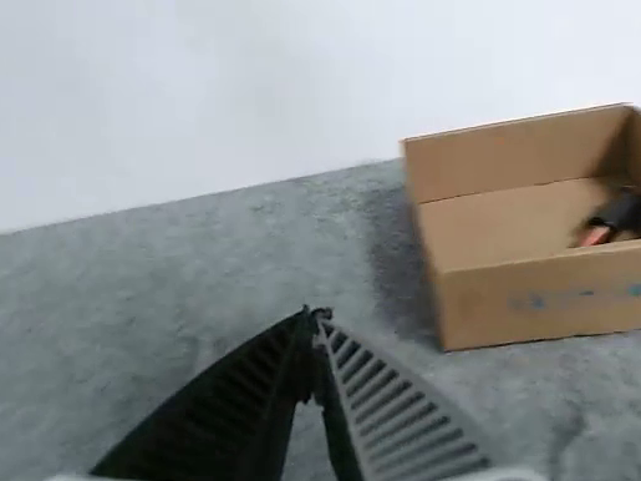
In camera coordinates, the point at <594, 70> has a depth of 44.1 centimeters.
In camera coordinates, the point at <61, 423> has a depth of 29.5 centimeters.
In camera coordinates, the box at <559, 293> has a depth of 25.7 centimeters.
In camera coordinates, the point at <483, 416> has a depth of 24.7 centimeters.
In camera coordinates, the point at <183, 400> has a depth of 10.0 centimeters.
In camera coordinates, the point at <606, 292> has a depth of 25.6 centimeters.
